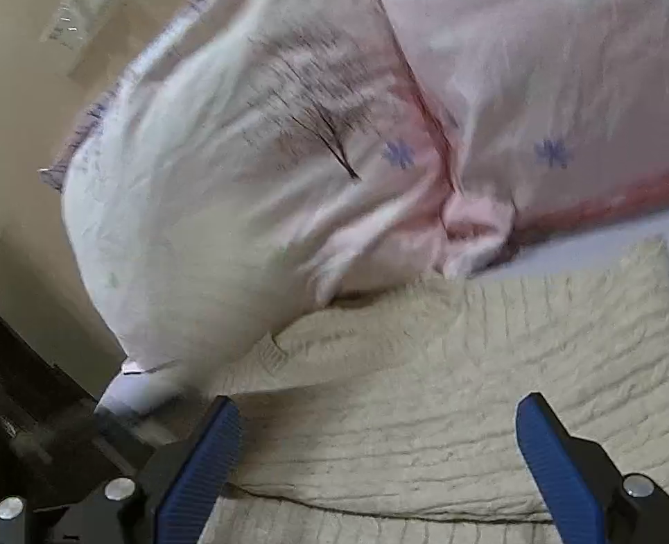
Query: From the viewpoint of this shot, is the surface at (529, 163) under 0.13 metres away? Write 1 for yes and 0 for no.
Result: 0
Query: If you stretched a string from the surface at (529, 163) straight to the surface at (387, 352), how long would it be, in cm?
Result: about 16.6 centimetres
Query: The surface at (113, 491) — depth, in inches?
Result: about 2.8 inches
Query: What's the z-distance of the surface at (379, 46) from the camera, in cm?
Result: about 28.5 centimetres
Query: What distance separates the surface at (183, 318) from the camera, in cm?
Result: about 39.0 centimetres
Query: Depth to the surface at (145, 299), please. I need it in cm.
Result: about 39.7 centimetres
